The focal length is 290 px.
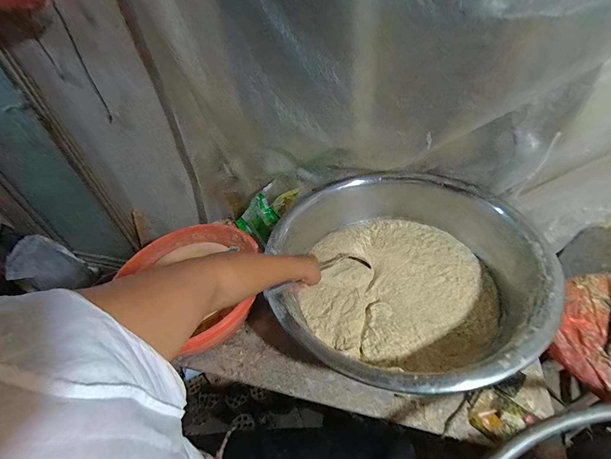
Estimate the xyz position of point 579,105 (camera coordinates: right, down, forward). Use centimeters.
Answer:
(56.9, -25.8, 60.8)

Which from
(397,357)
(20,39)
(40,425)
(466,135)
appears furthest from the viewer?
(20,39)

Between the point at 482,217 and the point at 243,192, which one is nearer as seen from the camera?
the point at 482,217

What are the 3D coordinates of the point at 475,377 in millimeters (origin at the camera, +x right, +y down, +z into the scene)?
(262, 228, 451)

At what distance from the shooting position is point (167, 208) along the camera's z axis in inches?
52.39

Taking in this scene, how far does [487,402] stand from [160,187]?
1.292 m

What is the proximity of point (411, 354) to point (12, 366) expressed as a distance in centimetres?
62.3

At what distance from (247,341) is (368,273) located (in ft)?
1.178

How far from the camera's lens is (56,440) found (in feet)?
0.466

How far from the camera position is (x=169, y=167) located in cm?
115.6

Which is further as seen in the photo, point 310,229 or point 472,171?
point 310,229

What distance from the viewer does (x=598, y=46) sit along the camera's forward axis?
539mm

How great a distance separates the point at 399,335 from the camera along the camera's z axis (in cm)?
64.5

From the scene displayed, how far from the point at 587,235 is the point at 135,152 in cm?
144.3

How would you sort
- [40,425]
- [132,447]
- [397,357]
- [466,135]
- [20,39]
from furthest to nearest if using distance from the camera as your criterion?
[20,39] → [466,135] → [397,357] → [132,447] → [40,425]

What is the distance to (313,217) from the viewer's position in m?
0.905

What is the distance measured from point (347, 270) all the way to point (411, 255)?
184 millimetres

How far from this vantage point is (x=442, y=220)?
0.854 meters

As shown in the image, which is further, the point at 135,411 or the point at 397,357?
the point at 397,357

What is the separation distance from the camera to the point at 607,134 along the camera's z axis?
0.609 m

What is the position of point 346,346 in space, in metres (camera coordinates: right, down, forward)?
(0.089, 0.254, 0.637)

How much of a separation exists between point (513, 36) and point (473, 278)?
51.2 cm

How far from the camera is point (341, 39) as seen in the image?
65.7cm
